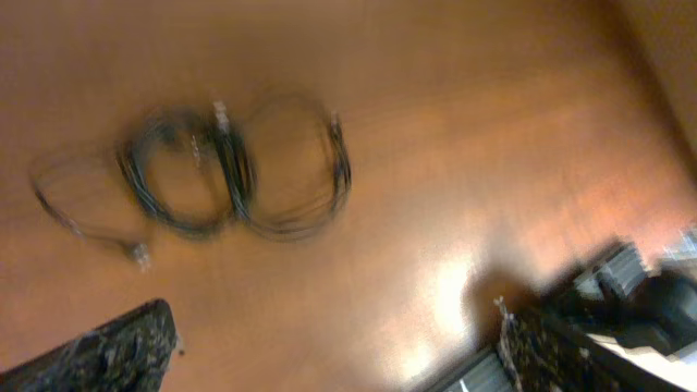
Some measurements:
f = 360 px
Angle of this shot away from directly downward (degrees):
26
